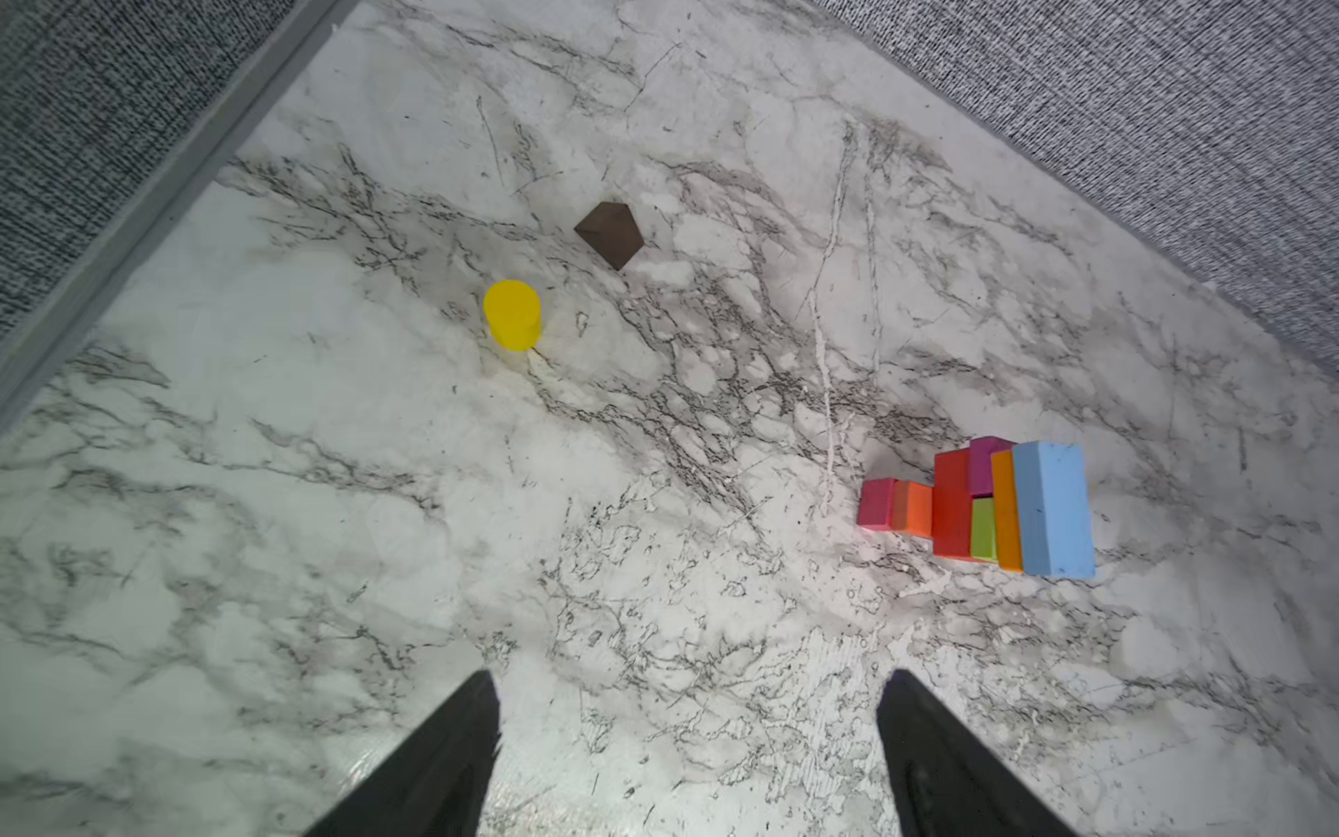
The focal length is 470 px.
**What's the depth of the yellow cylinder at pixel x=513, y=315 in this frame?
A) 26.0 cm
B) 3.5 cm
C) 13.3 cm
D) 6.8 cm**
A) 26.0 cm

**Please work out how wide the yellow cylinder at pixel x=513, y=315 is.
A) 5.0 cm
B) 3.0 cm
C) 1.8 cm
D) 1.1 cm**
B) 3.0 cm

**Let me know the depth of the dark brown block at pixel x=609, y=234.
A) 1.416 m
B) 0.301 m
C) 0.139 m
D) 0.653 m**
B) 0.301 m

